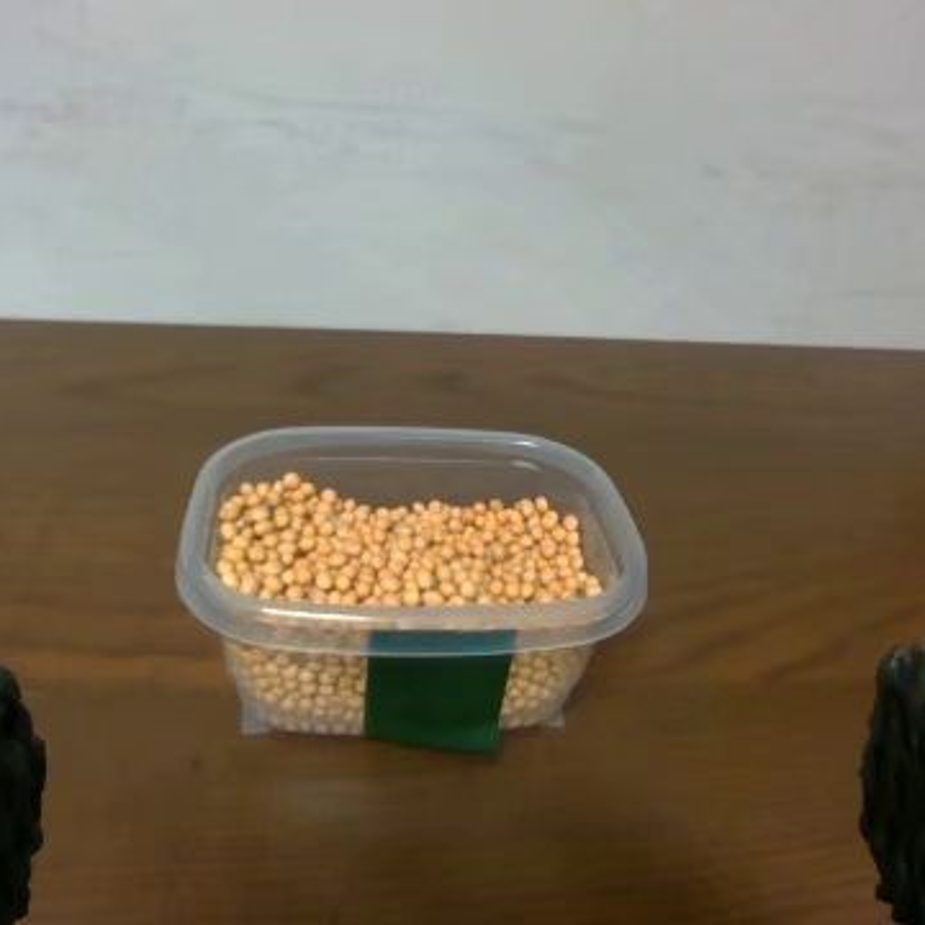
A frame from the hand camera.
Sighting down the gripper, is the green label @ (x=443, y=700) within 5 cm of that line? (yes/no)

No

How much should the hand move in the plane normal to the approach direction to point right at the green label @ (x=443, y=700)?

Right 0.002 m, down 0.119 m

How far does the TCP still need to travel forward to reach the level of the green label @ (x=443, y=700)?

Approximately 0.150 m

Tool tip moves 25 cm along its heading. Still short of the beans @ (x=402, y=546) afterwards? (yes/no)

No

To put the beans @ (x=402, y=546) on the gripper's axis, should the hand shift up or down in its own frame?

Down

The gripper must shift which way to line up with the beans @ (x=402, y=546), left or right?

Left

